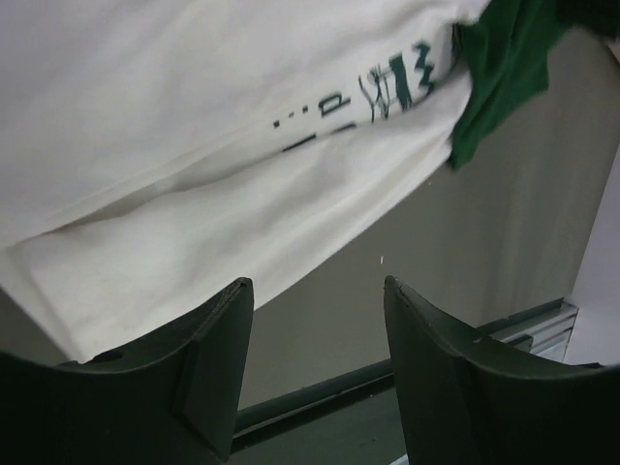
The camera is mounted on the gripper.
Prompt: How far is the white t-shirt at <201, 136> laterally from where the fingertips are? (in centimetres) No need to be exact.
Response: Left 7 cm.

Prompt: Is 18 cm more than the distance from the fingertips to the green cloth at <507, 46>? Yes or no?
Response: No.

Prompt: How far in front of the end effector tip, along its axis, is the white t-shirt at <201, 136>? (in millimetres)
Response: 107 mm.

